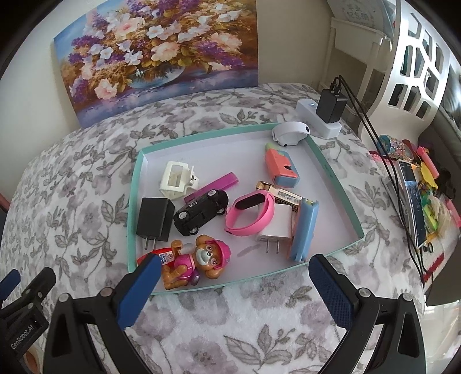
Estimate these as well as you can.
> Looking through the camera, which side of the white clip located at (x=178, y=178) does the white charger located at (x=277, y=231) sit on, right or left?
Right
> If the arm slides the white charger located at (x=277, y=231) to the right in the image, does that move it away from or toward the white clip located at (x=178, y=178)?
Away from
